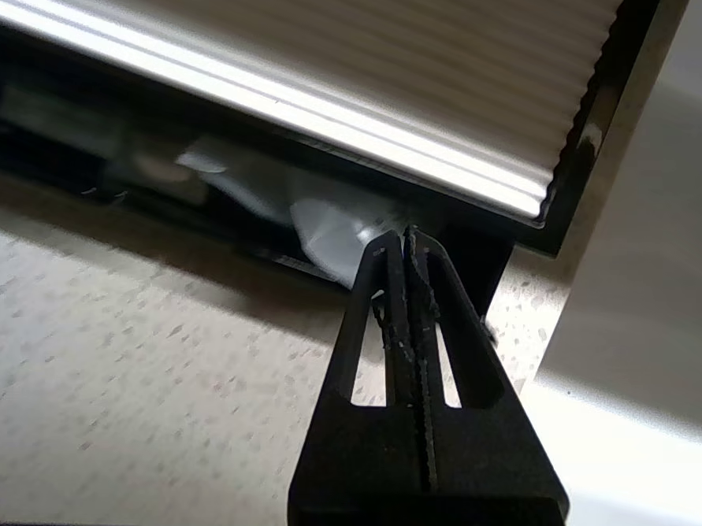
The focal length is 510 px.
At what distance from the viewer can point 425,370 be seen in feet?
0.300

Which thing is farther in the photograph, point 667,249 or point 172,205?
point 667,249

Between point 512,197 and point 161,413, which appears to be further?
point 161,413

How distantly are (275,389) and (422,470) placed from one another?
15.1 centimetres

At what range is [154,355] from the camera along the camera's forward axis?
0.213 m

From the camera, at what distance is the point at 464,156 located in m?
0.143

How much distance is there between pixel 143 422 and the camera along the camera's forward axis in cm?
21.6

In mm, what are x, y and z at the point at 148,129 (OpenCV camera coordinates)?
(-72, -47, 182)

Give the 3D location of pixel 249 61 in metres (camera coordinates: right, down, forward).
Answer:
(-0.027, -0.054, 0.138)

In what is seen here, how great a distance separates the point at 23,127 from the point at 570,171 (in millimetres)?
187

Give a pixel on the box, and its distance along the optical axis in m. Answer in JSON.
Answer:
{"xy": [343, 71], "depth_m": 0.140}

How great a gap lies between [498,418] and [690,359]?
14.19 inches

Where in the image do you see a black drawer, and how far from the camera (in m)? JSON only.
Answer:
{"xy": [116, 190], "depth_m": 0.195}

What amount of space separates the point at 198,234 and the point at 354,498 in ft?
0.503

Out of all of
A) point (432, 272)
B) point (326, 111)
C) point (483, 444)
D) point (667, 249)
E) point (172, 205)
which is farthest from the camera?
point (667, 249)

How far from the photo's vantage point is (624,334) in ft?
1.171

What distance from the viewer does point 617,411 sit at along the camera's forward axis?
359mm

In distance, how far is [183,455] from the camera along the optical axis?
0.218m

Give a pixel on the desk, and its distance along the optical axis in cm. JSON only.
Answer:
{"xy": [52, 362], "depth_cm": 21.2}

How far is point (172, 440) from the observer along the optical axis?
217mm
